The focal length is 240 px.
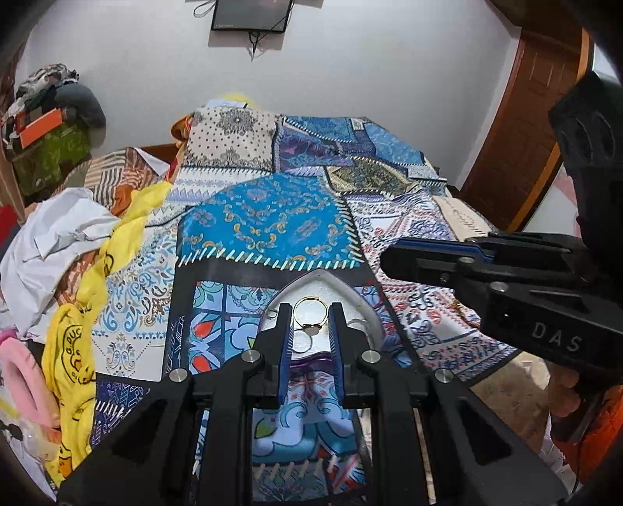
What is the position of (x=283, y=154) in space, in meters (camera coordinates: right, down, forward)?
(-0.076, -0.254, 0.592)

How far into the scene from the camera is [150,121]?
105.1 centimetres

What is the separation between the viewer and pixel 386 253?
0.125m

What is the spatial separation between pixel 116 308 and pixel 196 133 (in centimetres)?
47.0

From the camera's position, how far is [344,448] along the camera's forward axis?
0.421ft

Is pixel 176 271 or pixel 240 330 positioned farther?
pixel 176 271

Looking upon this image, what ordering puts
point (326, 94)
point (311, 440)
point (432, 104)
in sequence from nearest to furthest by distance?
point (311, 440) → point (326, 94) → point (432, 104)

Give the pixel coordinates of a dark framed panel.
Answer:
[251,15]

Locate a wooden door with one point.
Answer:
(534, 116)

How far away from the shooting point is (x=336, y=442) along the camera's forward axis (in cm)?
13.2

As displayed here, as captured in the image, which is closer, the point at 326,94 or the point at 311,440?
the point at 311,440

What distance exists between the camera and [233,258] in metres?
0.239

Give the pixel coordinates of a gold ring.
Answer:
[309,315]

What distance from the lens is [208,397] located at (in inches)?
2.46

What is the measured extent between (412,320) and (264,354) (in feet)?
0.518

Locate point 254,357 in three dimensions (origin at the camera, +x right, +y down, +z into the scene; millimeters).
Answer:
(-20, 38, 77)

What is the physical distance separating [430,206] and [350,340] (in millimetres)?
320

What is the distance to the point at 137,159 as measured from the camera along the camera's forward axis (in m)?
0.673

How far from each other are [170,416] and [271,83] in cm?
151.1

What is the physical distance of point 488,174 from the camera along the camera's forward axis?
163.9 cm
